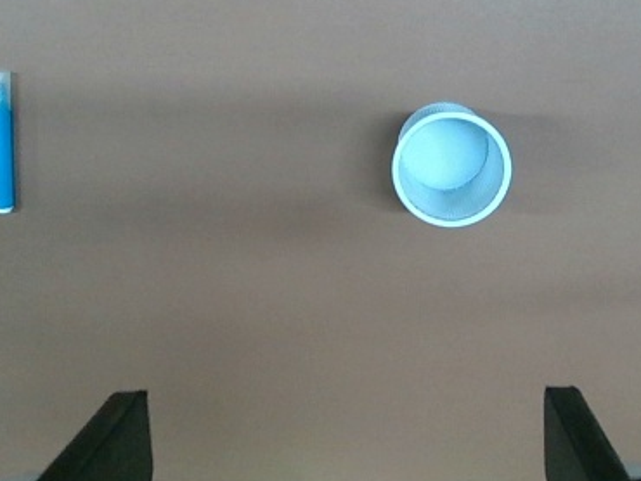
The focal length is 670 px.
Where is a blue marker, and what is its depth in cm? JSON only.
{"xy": [4, 142], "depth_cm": 60.2}
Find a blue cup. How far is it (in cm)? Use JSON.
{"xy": [449, 168], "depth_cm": 59.7}
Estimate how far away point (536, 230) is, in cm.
61.5
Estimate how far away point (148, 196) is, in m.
0.62
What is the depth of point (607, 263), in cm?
62.0
